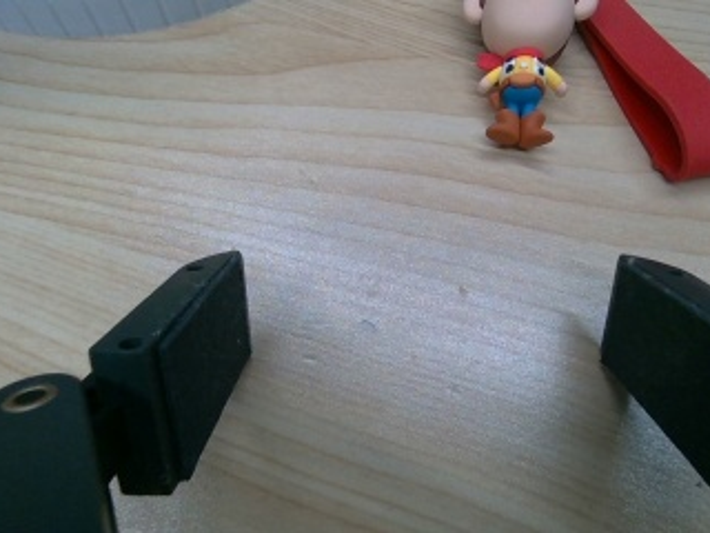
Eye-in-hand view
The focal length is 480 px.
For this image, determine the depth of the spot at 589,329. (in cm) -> That's 10.2 centimetres.
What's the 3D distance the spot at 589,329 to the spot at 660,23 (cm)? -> Just about 11.2 centimetres.
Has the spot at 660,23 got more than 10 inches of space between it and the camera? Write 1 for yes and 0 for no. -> 0
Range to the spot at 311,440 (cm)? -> The depth is 9.5 centimetres.
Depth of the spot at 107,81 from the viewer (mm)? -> Around 145 millimetres.
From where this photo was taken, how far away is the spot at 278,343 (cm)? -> Its depth is about 10.4 centimetres.
